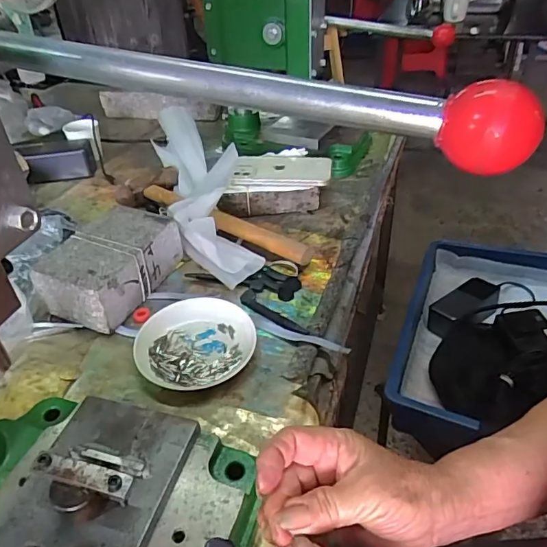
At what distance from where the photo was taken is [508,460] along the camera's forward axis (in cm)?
30.9

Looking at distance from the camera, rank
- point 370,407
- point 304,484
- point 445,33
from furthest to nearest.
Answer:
point 370,407 → point 445,33 → point 304,484

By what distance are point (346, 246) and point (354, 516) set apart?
37.6cm

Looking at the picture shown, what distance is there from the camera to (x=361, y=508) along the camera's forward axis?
27.2cm

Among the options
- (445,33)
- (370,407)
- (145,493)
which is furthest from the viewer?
(370,407)

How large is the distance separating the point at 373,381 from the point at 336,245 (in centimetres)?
60.2

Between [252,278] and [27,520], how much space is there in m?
0.324

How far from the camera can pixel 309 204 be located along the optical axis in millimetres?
686

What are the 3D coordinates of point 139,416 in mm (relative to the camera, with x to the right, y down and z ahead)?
(-104, 111, 373)

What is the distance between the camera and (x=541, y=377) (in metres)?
0.666

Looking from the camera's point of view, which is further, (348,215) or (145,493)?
(348,215)

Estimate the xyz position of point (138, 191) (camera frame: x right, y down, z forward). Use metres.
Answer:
(-0.198, -0.121, 0.705)

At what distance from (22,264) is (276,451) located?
1.376ft

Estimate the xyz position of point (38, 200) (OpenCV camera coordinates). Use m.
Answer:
(-0.365, -0.114, 0.742)

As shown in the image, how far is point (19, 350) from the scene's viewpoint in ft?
1.652

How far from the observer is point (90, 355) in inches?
19.31

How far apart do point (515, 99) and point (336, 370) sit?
1.154ft

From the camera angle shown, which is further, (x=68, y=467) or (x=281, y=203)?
(x=281, y=203)

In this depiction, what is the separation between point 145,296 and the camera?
551 mm

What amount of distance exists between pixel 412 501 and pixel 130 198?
566mm

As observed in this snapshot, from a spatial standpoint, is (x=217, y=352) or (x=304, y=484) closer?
(x=304, y=484)

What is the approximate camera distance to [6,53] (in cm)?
22.8

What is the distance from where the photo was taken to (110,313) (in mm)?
503
